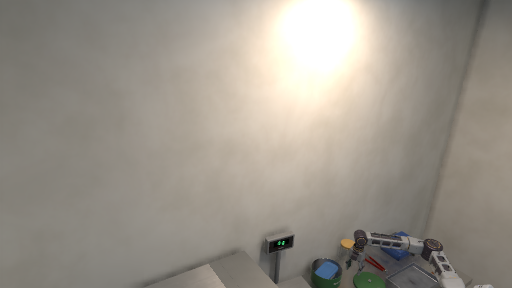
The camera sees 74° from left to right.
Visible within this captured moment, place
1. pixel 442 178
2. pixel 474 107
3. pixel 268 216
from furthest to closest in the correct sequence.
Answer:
pixel 442 178 → pixel 474 107 → pixel 268 216

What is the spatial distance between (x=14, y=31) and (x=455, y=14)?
241.4 centimetres

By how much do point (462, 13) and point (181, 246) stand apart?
2.288 m

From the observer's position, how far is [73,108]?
1.180 meters

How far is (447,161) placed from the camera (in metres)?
2.765

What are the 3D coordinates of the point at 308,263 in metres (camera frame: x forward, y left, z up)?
(2.237, -0.343, -0.781)

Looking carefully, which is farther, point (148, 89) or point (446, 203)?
point (446, 203)

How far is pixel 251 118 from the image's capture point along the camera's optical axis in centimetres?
160.8

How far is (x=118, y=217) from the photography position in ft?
4.600

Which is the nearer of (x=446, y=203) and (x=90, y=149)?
(x=90, y=149)

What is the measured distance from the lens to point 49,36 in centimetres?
107.6

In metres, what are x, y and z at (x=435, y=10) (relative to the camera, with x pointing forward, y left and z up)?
(2.107, -1.104, 0.821)

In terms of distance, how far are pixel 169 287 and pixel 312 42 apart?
1327 millimetres

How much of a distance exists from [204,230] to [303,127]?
0.729 meters

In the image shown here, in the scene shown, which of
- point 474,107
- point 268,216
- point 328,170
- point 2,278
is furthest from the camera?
point 474,107

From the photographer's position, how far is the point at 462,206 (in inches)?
107.08

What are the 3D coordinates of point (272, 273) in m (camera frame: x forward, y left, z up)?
(2.067, -0.100, -0.781)

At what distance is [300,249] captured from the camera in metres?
2.142

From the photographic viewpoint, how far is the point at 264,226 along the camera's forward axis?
6.217 ft

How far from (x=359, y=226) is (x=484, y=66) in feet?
4.737

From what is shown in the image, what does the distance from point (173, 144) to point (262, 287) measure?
2.538ft

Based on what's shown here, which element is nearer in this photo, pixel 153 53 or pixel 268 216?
pixel 153 53

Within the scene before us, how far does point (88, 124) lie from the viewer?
122.3 cm
